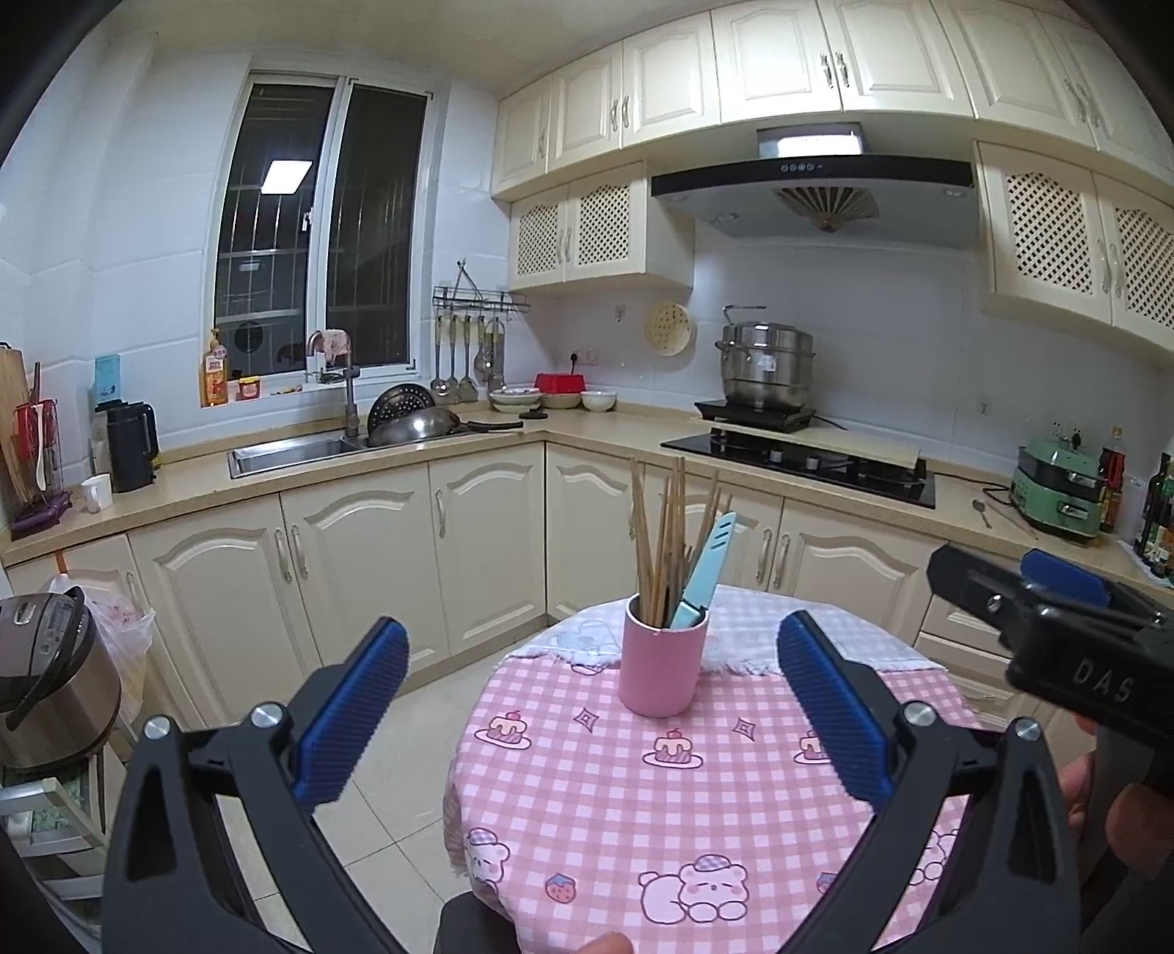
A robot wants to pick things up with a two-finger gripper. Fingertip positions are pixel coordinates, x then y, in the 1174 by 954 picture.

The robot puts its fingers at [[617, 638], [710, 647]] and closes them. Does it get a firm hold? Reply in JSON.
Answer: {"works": true}

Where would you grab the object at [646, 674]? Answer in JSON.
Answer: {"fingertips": [[616, 645], [710, 655]]}

